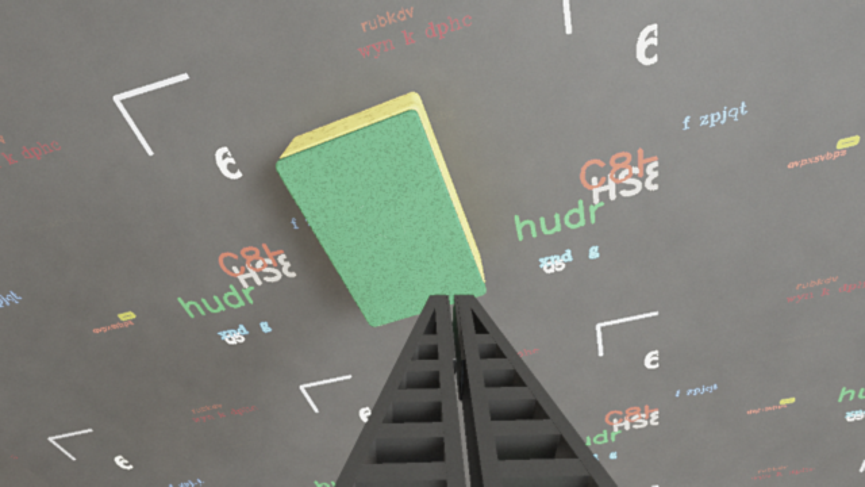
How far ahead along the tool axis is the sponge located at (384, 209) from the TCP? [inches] 2.8 in
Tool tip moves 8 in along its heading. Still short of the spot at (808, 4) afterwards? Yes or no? No
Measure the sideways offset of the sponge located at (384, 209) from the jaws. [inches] Left 0.9 in
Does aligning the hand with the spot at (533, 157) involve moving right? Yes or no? Yes
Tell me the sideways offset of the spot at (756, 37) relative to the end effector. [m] Right 0.135 m
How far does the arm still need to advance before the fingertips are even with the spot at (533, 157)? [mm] 101 mm
